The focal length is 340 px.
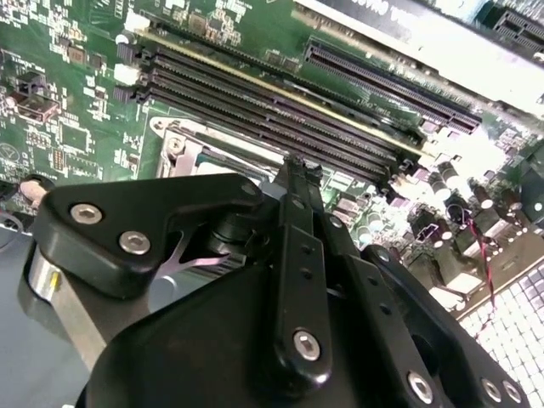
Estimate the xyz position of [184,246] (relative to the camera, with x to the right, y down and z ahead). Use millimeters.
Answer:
(-25, 13, 99)

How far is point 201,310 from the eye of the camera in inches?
2.68

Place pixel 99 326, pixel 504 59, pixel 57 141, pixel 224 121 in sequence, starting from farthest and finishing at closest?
pixel 57 141
pixel 224 121
pixel 504 59
pixel 99 326

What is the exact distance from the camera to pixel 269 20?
0.149 metres

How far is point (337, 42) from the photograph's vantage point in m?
0.151

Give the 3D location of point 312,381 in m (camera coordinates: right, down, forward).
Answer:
(0.007, 0.031, 0.058)

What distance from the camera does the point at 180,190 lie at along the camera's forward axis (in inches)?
3.75

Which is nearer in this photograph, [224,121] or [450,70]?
[450,70]

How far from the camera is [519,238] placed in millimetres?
191

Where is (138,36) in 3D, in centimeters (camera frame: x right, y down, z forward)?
(-6.0, -7.6, 15.2)

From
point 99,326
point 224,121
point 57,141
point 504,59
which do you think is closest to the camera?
point 99,326

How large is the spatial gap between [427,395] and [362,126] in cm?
12.3

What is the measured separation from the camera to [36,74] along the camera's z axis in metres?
0.173

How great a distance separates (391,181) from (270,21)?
0.324ft

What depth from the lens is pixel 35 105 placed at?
0.174 metres

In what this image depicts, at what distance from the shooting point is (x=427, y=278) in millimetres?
216

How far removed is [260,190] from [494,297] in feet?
0.542

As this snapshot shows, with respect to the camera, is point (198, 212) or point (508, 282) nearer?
point (198, 212)

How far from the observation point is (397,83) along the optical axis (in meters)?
0.152

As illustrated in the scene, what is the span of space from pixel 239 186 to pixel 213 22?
0.087 m

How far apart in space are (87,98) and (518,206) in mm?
243

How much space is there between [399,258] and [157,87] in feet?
0.594
